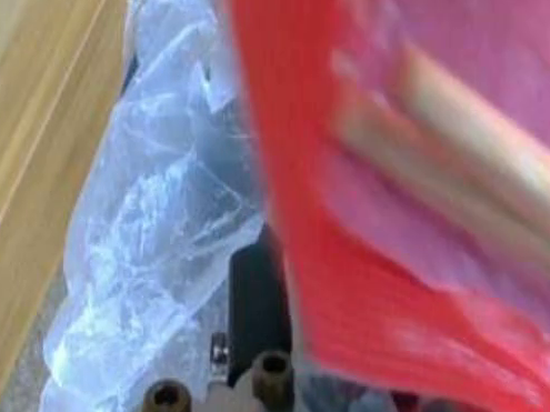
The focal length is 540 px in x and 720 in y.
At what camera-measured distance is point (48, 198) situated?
42.7 cm

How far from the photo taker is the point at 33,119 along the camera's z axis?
0.405 metres

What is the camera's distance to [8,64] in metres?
0.418

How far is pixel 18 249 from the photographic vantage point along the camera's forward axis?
411mm

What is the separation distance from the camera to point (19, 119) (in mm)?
406

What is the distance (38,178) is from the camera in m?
0.412
